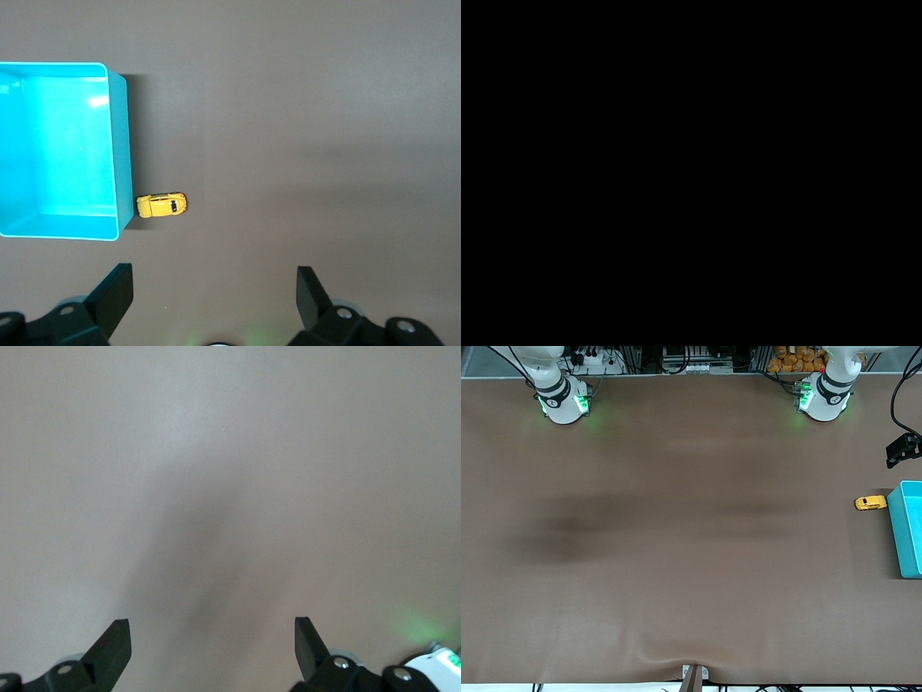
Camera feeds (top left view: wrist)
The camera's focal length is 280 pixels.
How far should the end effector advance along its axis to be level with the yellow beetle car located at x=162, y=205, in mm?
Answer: Roughly 419 mm.
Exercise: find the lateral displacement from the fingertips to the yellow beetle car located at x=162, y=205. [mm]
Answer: About 138 mm left.
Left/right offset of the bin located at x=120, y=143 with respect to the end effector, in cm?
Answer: Something like 20.7 cm left.
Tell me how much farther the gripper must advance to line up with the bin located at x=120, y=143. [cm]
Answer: Roughly 38.4 cm ahead of the tips.
